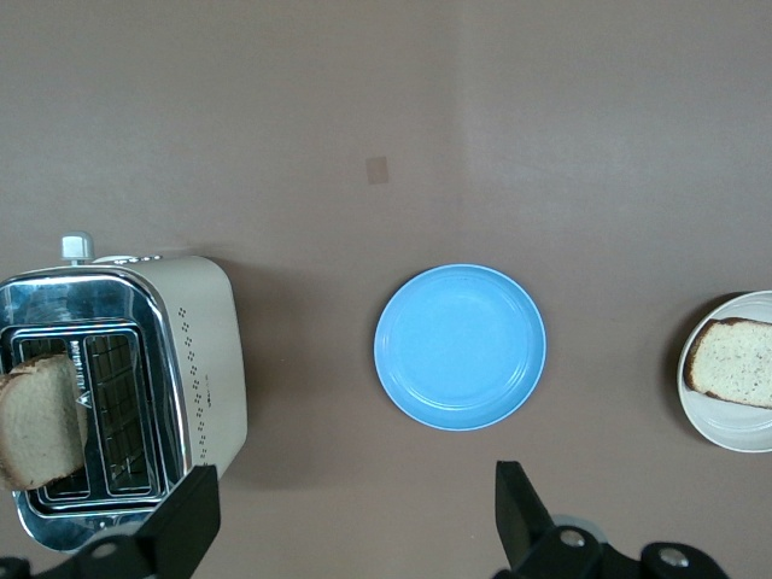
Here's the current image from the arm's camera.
Looking at this image, is the blue plate at x=460, y=334 narrow enough for a gripper whose fingers open to 30 cm? Answer yes or no.
yes
Across the image, toward the blue plate at x=460, y=334, which way does the slice need to go? Left or right?
left
one word, left or right: which side of the toaster is the slice on in the picture?
right
Hey, can you tell me whether the blue plate at x=460, y=334 is closer to the camera or farther from it than the toaster?
farther
